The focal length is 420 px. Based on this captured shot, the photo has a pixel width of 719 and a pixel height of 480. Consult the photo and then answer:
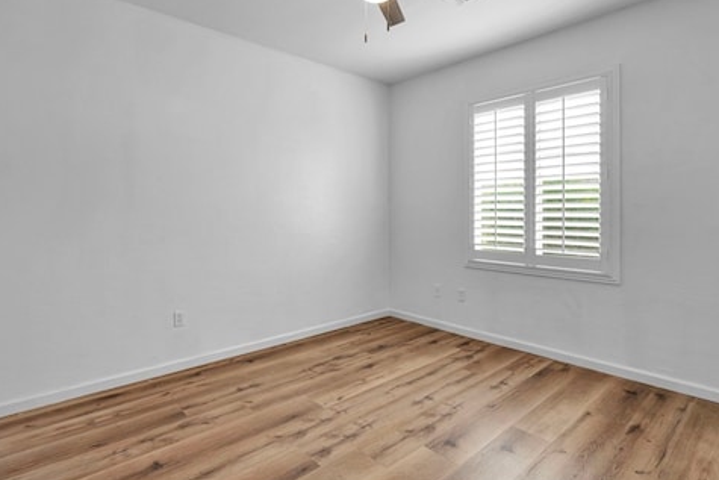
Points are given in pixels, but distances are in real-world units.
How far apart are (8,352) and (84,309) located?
43 centimetres

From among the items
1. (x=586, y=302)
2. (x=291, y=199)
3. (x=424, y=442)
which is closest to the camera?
(x=424, y=442)

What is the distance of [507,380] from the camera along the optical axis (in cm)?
307

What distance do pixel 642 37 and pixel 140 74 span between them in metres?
3.63

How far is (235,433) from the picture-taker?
2422mm

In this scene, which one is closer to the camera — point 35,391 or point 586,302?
point 35,391

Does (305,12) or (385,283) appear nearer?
(305,12)

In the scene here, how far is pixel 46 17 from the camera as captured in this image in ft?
8.64

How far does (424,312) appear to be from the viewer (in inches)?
180

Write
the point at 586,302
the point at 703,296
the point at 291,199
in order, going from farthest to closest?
the point at 291,199 > the point at 586,302 > the point at 703,296

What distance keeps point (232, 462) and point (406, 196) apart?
3207mm

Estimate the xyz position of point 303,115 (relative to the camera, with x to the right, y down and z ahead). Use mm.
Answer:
(-540, -1218, 4017)

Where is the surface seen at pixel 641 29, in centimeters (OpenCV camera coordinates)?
(201, -150, 283)

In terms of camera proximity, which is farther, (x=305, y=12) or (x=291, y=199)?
(x=291, y=199)

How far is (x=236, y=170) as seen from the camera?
3.59 m

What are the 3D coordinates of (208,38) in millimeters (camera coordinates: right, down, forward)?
(-1223, -1639, 3328)

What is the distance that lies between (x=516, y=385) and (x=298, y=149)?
275 cm

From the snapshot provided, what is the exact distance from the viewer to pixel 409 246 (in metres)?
4.68

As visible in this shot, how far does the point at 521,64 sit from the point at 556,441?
2925mm

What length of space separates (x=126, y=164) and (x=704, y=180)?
3.94 m

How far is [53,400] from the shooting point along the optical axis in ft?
9.18

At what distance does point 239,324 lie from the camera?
12.1 feet

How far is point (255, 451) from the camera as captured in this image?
2240 millimetres
